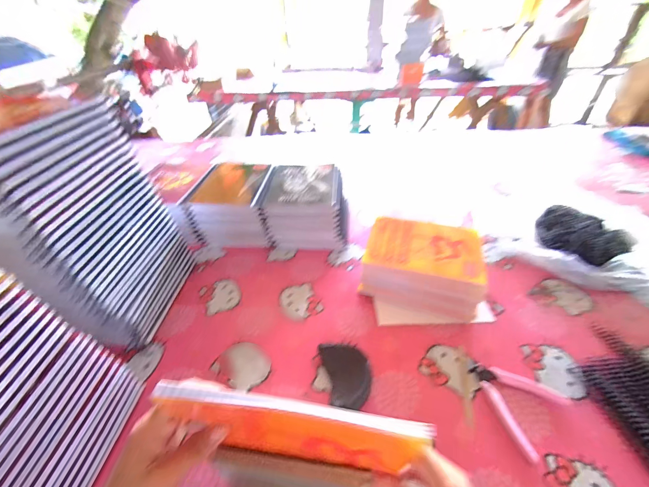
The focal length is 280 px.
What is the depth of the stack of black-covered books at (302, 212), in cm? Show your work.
Edge pixels: (255, 204), (347, 203)
True size across the view ≈ 21.9 cm
Size in the image = √((347 − 255)² + (204 − 203)²) = 92 px
Distance from the camera = focal length × true size ÷ size in the image = 280 × 21.9 ÷ 92 = 66.7 cm
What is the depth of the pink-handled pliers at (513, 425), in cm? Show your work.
Edge pixels: (474, 364), (537, 462)
True size across the view ≈ 15.9 cm
Size in the image = √((537 − 474)² + (462 − 364)²) = 117 px
Distance from the camera = focal length × true size ÷ size in the image = 280 × 15.9 ÷ 117 = 38.1 cm
